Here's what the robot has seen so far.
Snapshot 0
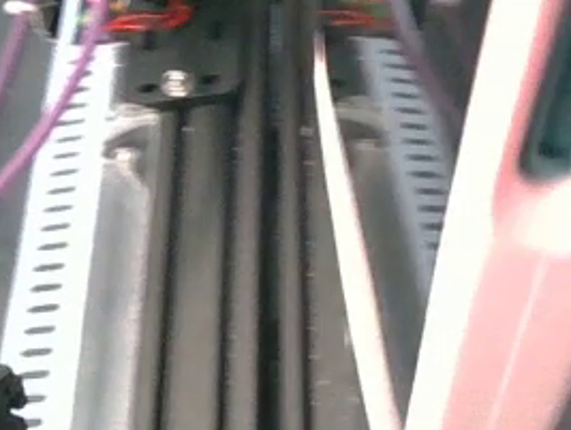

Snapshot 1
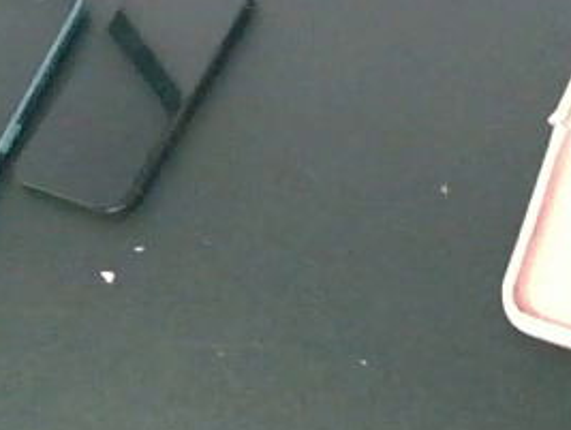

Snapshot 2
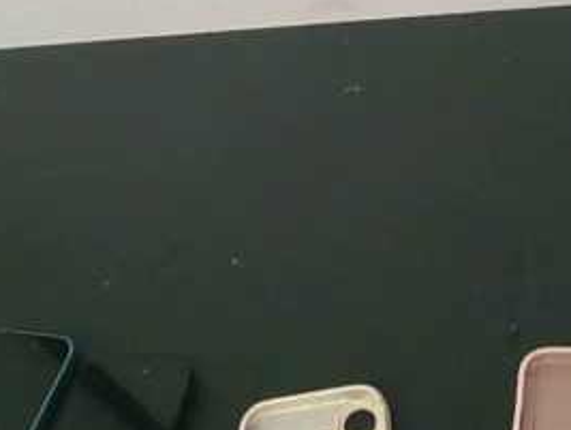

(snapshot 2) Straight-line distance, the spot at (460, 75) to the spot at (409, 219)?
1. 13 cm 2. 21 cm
1

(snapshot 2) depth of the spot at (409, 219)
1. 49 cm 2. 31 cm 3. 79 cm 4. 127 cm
1

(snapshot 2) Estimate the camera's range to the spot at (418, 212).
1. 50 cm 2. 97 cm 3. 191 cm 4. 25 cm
1

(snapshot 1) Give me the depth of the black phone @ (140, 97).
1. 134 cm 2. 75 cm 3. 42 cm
3

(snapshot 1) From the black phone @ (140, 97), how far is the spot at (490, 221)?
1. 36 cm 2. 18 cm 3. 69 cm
2

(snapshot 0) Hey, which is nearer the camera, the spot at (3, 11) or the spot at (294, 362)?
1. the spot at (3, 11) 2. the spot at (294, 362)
2

